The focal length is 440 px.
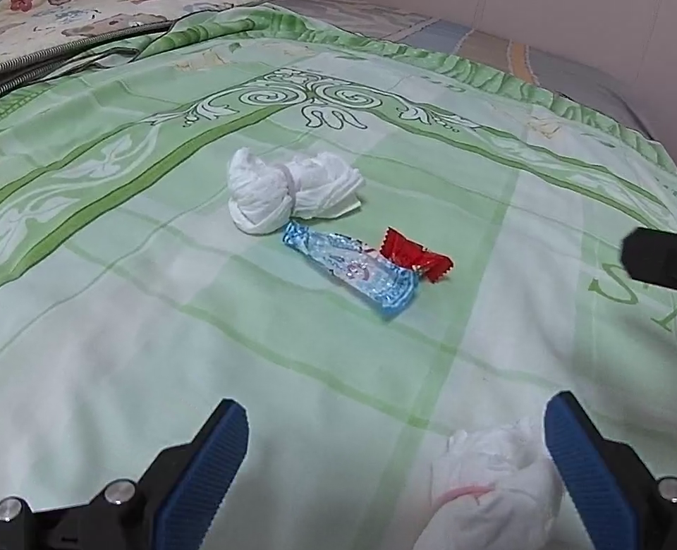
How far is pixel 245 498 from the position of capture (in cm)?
13.2

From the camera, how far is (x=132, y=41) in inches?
21.53

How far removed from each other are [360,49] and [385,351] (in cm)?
64.4

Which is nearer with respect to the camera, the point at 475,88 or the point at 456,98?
the point at 456,98

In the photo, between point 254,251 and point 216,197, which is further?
point 216,197

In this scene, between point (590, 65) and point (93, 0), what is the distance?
1591 millimetres

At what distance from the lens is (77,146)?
30.6cm

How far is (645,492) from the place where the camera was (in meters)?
0.06

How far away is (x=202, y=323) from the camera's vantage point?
0.19 m

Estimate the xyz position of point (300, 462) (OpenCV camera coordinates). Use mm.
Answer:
(-15, 67, 145)

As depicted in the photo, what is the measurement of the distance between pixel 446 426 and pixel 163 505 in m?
0.12

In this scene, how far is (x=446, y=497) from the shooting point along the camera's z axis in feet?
0.41

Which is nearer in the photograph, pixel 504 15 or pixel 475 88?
pixel 475 88

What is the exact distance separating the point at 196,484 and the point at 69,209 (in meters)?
0.23

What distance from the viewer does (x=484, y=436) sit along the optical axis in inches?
5.47

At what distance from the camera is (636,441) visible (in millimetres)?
159

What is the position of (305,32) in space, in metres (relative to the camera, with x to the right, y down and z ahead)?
(-0.080, -0.485, 0.771)

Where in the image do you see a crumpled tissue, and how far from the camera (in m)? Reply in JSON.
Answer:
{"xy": [488, 518], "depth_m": 0.106}
